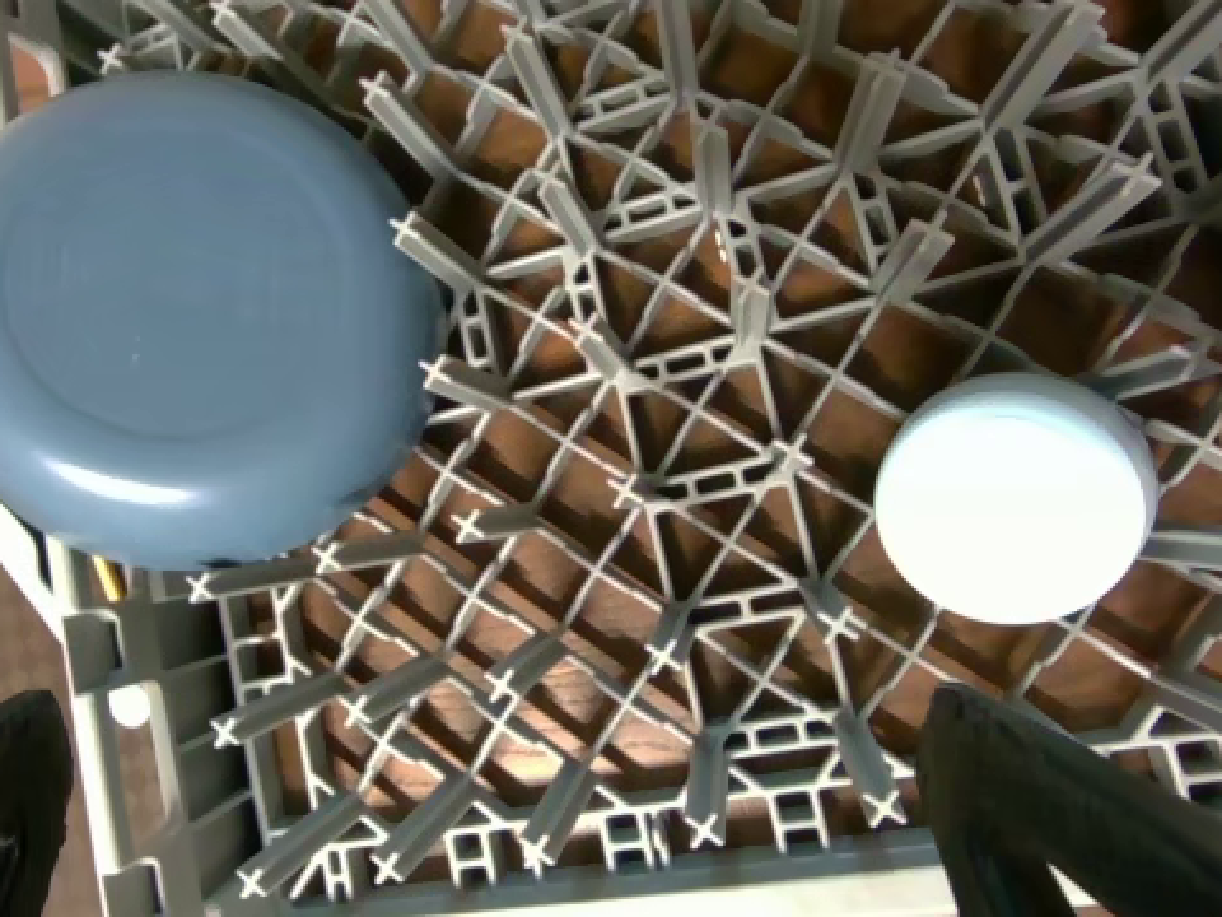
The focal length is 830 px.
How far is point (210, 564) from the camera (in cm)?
30.7
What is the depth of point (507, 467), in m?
0.36
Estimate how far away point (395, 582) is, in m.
0.37
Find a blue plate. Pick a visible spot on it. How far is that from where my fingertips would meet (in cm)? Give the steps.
Where the fingertips would meet: pixel (497, 758), depth ≈ 9.5 cm
Blue plate: pixel (182, 306), depth ≈ 29.0 cm
Forward = object depth - fingertip depth = 29.0 - 9.5 = 19.5 cm
Right of the fingertips ≈ -11.1 cm
Down from the fingertips ≈ -8.7 cm
Straight-line distance = √(forward² + right² + down²) = √(19.5² + (-11.1)² + (-8.7)²) = 24.1 cm
